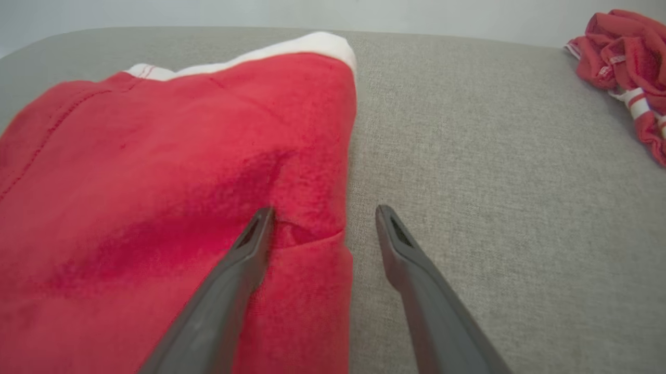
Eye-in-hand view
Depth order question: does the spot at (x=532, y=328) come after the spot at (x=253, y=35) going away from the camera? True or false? false
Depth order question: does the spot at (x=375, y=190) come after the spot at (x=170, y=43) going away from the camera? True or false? false
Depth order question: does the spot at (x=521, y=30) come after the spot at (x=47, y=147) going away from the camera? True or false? true
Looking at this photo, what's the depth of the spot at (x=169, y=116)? In this image, the depth of the spot at (x=169, y=116) is roughly 12.4 cm.
